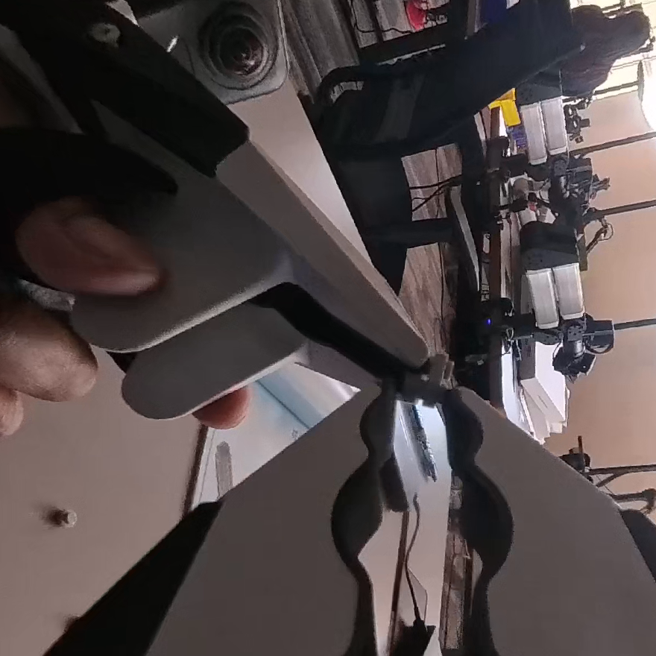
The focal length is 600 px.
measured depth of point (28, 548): 261 millimeters
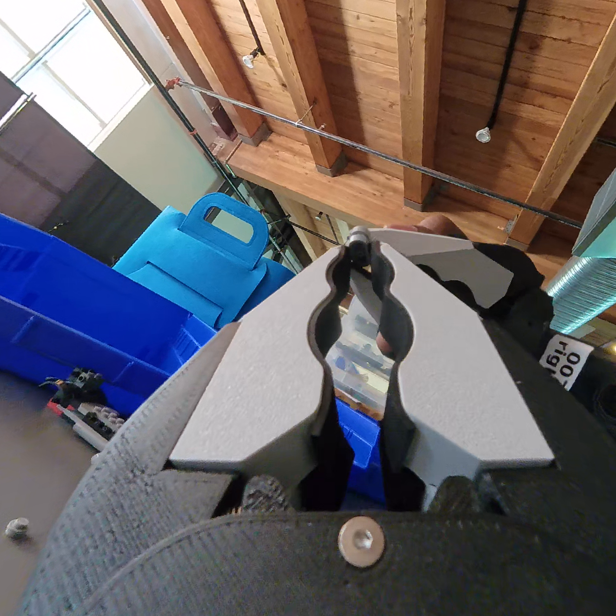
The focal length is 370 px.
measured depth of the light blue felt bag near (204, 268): 714 millimeters
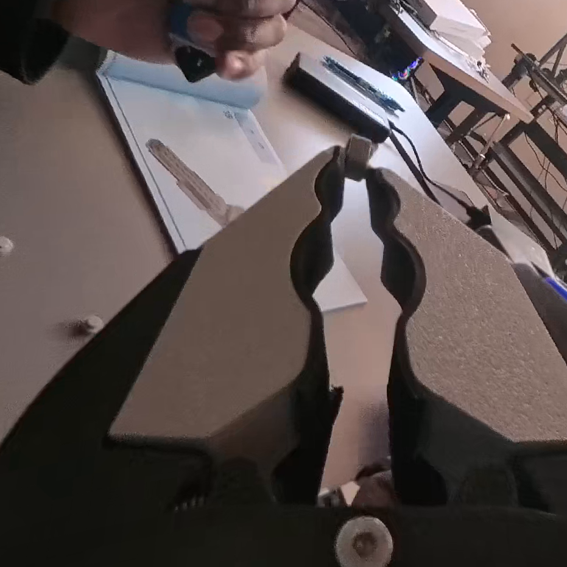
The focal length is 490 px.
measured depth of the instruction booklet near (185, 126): 343 millimeters
